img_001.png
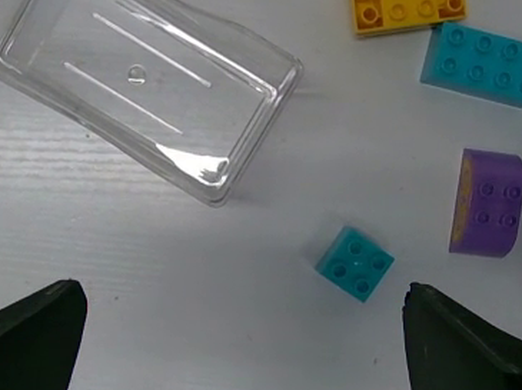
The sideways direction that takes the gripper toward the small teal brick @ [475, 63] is right.
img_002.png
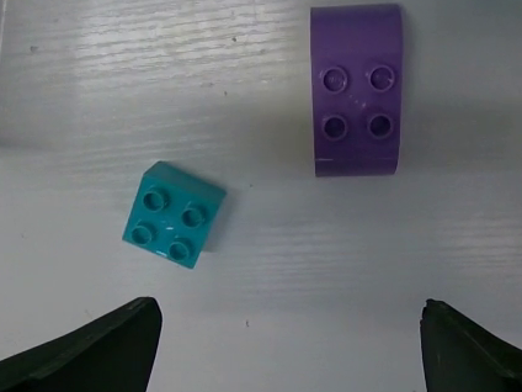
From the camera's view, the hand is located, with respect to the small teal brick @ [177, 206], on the right.
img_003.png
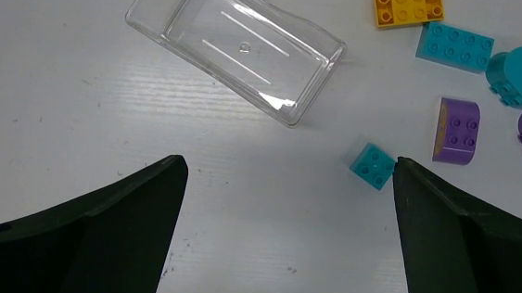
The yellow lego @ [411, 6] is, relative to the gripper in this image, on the right.
